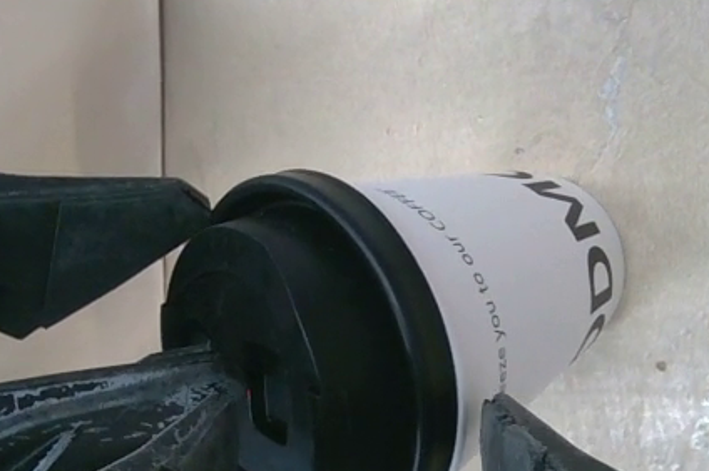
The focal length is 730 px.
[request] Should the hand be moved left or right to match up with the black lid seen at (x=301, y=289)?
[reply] left
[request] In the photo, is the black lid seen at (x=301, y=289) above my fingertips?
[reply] yes
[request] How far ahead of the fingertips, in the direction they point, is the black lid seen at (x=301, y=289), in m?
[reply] approx. 0.015 metres
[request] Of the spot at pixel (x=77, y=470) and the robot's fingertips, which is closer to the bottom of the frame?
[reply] the spot at pixel (x=77, y=470)
